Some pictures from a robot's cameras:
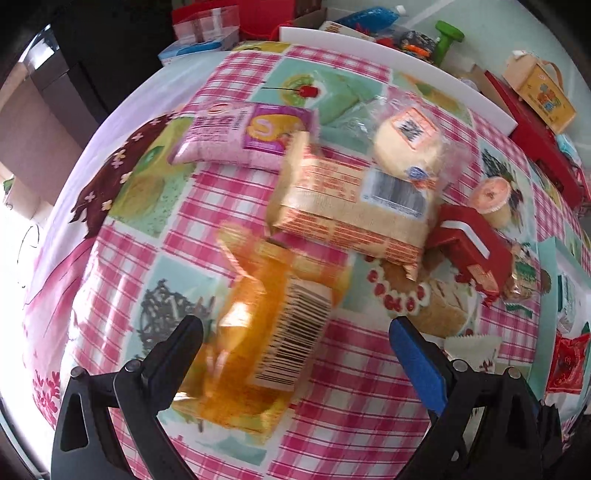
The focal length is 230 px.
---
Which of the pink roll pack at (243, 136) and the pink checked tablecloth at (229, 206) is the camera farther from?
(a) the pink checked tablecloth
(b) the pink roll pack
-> a
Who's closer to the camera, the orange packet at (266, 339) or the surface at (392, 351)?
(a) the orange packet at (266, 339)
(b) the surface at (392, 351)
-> a
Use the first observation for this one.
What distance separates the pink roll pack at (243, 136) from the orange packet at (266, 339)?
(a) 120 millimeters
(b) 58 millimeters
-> a
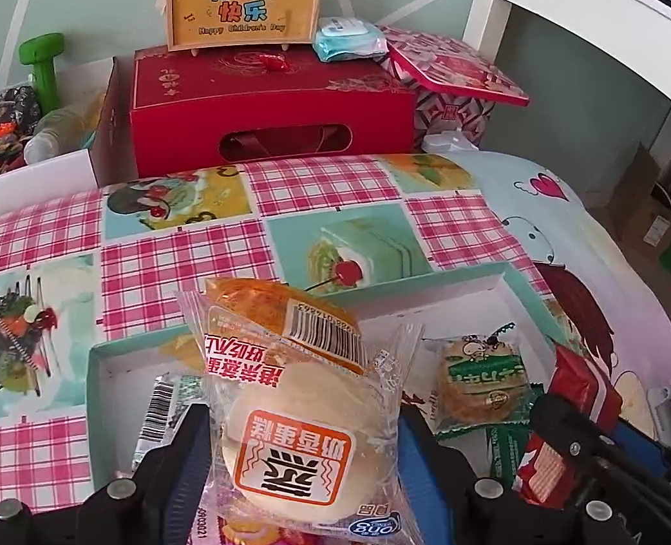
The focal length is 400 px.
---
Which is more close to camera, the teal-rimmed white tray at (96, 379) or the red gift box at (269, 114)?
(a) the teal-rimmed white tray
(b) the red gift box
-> a
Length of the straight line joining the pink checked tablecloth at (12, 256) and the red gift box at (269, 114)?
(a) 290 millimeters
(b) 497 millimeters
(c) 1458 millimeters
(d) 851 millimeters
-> a
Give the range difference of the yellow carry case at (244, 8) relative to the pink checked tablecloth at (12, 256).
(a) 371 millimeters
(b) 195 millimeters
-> b
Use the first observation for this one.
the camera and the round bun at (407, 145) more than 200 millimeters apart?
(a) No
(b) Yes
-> a
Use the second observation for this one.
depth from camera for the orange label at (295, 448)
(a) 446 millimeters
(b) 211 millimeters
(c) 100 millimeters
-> c
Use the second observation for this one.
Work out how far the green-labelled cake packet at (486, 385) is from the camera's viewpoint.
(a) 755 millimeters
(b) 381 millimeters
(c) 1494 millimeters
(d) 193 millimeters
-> d
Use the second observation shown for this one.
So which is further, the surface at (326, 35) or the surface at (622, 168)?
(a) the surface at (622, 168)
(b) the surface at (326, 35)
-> a
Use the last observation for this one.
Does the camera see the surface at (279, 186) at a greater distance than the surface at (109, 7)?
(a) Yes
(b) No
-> b
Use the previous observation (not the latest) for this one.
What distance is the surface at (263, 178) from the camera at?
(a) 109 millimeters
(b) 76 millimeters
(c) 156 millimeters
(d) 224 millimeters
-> c
